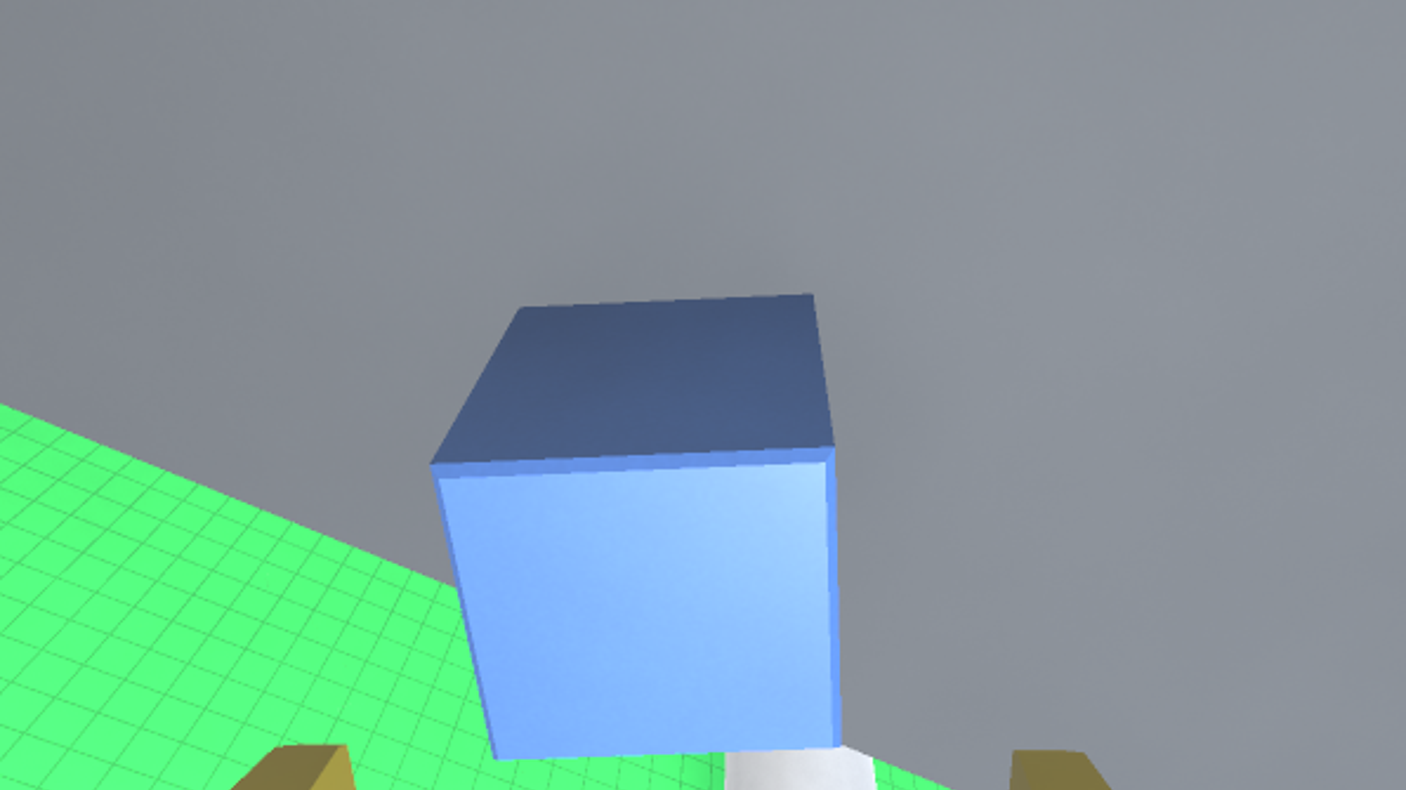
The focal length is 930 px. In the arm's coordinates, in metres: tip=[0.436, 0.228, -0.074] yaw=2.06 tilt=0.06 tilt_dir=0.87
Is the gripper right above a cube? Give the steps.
Cube: at (649, 531)
Spot straight below the gripper: (689, 661)
Offset right in the image ≈ -0.004 m
Offset up in the image ≈ 0.017 m
Image right, in the arm's axes = (cos(yaw), sin(yaw)) = (cos(2.06), sin(2.06)) = (-0.470, 0.883)
Image up, in the arm's axes = (-sin(yaw), cos(yaw)) = (-0.883, -0.470)
Move = offset right × image right + offset up × image up = -0.004 × (-0.470, 0.883) + 0.017 × (-0.883, -0.470) = (-0.013, -0.012) m
Target = tip + move = (0.436, 0.228) + (-0.013, -0.012) = (0.423, 0.216) m
Distance to move = √((-0.013)² + (-0.012)²) = 0.018 m
Lined up (within 0.02 m)? 0.018 < 0.02, so yes
